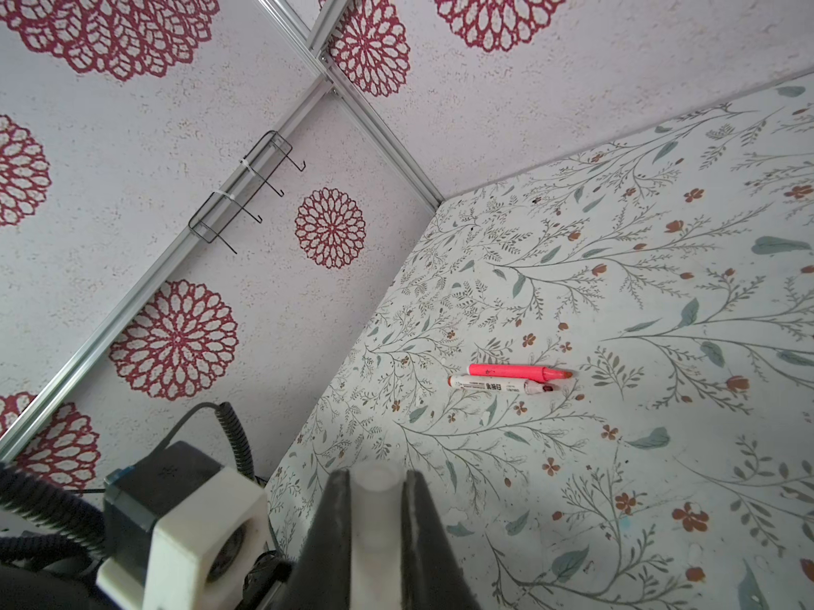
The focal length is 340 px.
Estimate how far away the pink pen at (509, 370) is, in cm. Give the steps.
Physical size ≈ 11.2 cm
Endpoints: (469, 366), (569, 378)
Size in pixels = √((569 − 469)² + (378 − 366)²) = 101 px
Depth = focal length × physical size / size in pixels = 340 × 11.2 / 101 = 37.7 cm
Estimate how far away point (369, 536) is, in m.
0.086
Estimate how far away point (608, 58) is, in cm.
46.1
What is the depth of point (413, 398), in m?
0.481
